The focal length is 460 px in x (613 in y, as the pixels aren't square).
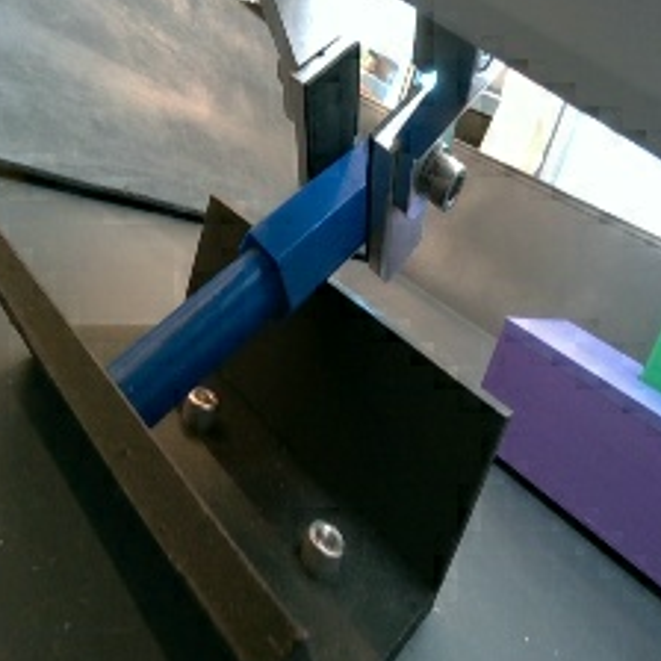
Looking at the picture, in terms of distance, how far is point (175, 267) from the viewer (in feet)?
0.847

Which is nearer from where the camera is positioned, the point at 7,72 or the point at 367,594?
the point at 367,594

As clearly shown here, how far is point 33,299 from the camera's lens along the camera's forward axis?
3.36 inches

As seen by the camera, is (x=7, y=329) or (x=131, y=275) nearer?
(x=7, y=329)

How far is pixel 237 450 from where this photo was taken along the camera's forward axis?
13.6 cm

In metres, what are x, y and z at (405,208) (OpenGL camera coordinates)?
(0.020, 0.025, -0.122)

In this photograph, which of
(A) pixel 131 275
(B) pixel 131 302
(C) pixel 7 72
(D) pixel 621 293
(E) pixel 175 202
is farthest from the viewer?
(D) pixel 621 293

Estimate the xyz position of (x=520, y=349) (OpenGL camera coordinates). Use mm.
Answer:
(94, -7, -228)

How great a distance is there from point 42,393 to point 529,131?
56.8 cm

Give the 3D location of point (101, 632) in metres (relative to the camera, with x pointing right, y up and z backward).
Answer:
(-0.042, -0.041, -0.084)

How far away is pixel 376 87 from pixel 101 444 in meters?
2.763

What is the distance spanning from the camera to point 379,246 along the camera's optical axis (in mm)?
132

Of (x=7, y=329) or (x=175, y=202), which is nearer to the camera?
(x=7, y=329)

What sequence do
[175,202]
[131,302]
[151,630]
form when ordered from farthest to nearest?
1. [175,202]
2. [131,302]
3. [151,630]

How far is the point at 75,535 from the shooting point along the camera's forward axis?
0.319ft

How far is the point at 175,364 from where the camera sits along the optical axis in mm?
109

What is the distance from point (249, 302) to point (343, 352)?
0.109ft

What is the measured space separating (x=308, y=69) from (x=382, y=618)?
110 millimetres

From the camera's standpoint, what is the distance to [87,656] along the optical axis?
0.080 metres

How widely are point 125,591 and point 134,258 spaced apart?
0.175 metres

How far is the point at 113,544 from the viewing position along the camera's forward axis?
99mm

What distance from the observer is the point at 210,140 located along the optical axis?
1.257 feet

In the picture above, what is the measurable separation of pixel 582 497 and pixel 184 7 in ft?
1.354
